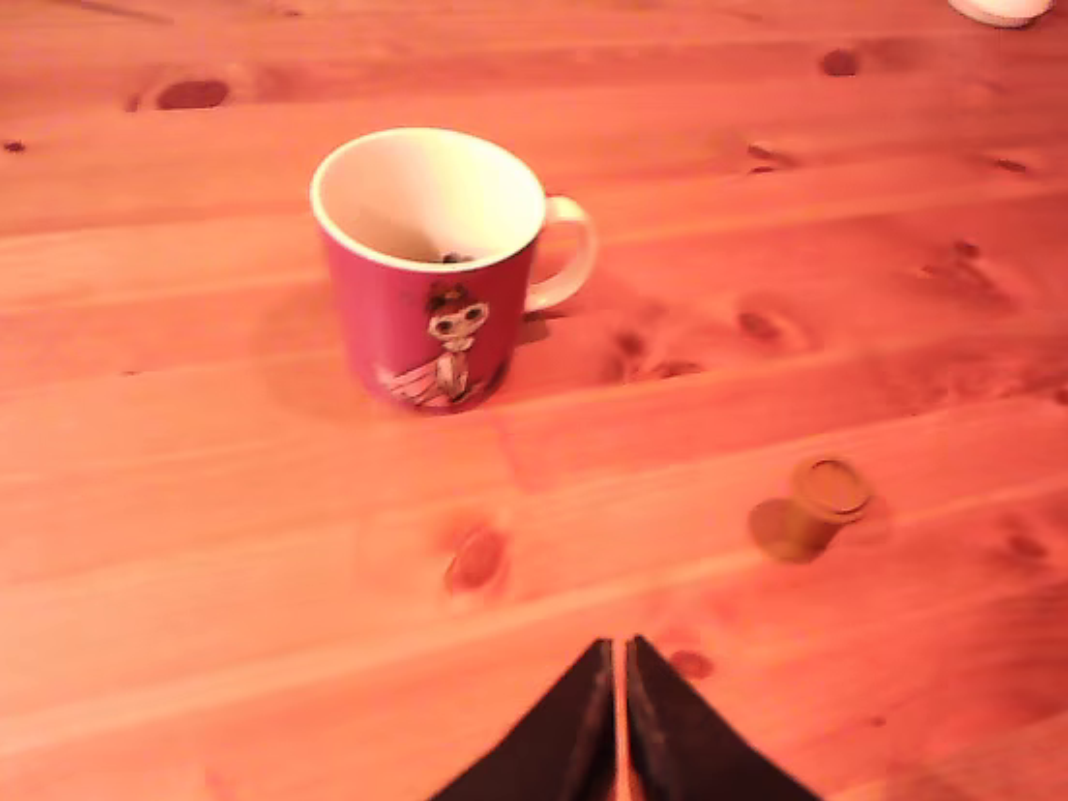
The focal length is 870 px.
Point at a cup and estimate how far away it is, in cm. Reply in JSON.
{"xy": [432, 217], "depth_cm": 36.2}
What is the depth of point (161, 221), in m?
0.41
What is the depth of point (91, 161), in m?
0.42
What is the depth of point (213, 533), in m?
0.31
